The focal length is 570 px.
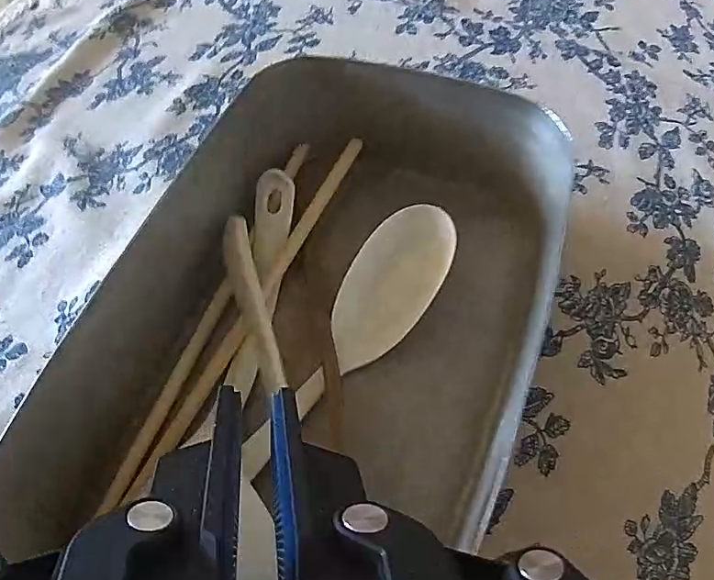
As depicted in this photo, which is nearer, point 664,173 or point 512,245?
point 512,245

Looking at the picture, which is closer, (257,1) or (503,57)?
(503,57)

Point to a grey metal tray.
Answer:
(522, 328)

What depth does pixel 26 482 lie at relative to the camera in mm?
134

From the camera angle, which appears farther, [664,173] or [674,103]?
[674,103]

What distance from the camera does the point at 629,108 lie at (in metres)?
0.269

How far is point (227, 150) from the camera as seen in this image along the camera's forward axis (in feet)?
0.646

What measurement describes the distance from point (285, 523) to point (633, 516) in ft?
0.458

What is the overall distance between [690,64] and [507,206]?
19.9cm

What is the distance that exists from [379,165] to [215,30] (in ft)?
0.552

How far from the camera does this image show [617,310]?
206 mm

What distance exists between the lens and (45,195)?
250 mm

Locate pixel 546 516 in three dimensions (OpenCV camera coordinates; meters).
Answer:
(0.064, 0.072, 0.167)

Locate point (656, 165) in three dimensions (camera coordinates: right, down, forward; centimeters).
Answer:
(15.0, -5.8, 24.7)

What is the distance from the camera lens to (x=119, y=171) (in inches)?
10.13

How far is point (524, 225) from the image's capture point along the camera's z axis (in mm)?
221

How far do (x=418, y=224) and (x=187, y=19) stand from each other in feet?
0.802

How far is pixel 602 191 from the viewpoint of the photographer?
23.8cm
